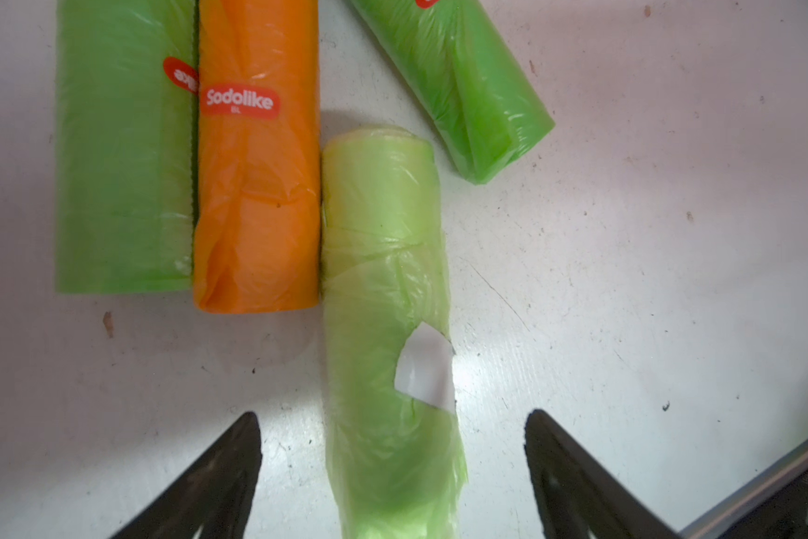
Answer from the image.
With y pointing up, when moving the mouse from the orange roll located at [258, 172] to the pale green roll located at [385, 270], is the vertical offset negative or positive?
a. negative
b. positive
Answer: a
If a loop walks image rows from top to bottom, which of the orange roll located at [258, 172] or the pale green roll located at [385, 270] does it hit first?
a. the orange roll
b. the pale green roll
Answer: a
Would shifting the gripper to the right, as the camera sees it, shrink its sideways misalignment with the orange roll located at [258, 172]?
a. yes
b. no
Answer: b
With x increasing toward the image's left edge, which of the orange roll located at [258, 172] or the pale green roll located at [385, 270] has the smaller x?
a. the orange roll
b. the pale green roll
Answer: b
